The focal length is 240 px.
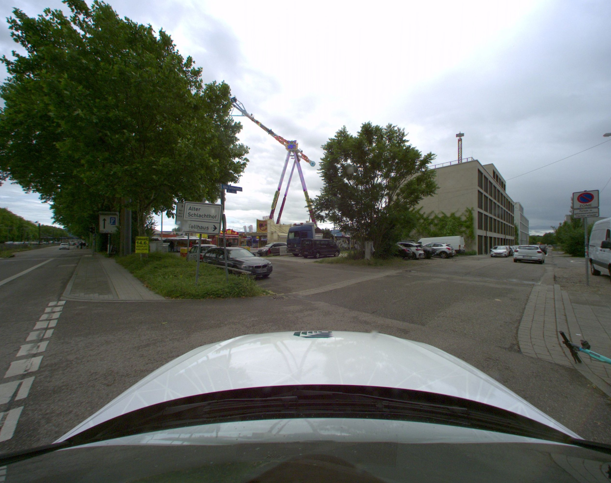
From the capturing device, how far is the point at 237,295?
24.0 feet

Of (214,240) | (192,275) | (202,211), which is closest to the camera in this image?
(202,211)

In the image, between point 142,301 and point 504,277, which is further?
point 504,277

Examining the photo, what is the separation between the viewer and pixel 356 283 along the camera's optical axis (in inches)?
364

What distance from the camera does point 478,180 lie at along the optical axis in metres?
35.4

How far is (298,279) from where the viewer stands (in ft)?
34.9

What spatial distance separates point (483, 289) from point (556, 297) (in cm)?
164

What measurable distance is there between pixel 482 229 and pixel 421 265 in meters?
30.0

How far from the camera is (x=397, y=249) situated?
1849cm

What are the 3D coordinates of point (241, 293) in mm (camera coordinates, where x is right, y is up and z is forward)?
(-1976, -1588, 7389)

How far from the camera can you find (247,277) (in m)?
7.85

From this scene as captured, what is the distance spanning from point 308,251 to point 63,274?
54.6ft

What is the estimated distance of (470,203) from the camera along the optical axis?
35.9 m

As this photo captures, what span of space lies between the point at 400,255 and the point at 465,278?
10.1 metres

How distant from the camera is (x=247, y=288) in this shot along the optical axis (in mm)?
7538

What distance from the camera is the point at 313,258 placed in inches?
894

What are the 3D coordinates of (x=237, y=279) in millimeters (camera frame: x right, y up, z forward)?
(-2308, -1268, 8066)

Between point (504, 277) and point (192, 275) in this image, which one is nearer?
point (192, 275)

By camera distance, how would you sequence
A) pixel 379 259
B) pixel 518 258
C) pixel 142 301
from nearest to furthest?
pixel 142 301, pixel 379 259, pixel 518 258

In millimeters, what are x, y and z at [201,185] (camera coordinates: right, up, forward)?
(-4550, 2406, 10459)

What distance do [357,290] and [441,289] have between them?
8.78 feet

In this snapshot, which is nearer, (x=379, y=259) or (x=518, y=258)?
(x=379, y=259)

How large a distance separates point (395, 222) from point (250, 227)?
60.7 metres
